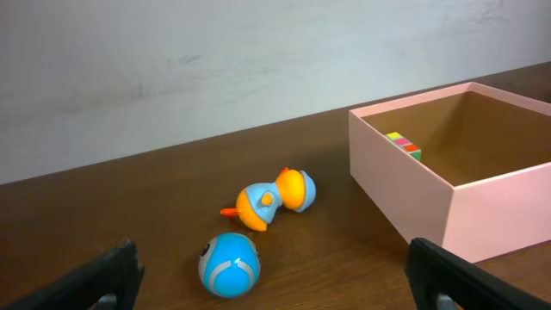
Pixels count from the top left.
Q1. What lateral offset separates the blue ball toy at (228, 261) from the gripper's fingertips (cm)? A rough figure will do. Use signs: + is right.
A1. -4

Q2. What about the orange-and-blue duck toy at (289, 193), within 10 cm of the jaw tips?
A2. no

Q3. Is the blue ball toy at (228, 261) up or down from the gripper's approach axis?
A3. down

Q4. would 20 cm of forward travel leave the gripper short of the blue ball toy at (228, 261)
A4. no

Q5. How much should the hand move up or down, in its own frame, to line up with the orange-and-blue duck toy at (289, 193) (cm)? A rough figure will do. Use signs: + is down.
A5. 12

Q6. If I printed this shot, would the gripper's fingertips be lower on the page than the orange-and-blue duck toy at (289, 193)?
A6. yes

